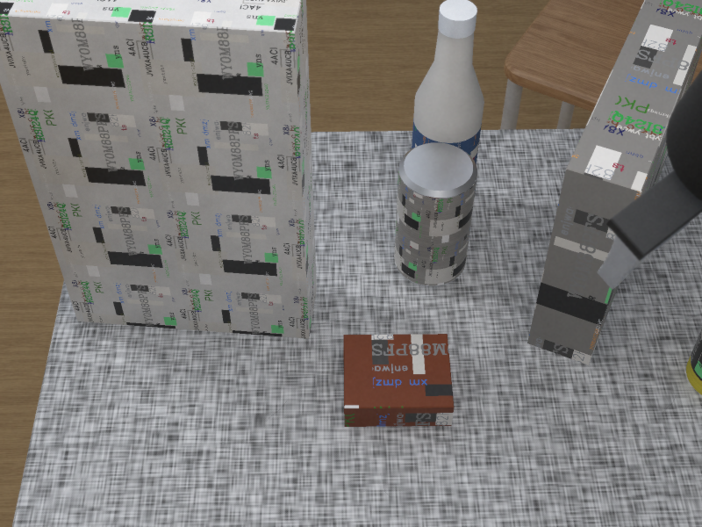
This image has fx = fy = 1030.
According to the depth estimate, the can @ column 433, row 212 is 33.7 inches from the camera.
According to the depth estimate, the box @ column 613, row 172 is 28.7 inches from the camera.
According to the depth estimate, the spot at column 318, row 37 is 100.9 inches from the camera.
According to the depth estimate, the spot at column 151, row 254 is 32.5 inches from the camera.
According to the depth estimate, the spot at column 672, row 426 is 33.0 inches from the camera.
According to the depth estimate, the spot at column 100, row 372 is 34.3 inches from the camera.
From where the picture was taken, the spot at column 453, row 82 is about 33.6 inches away.
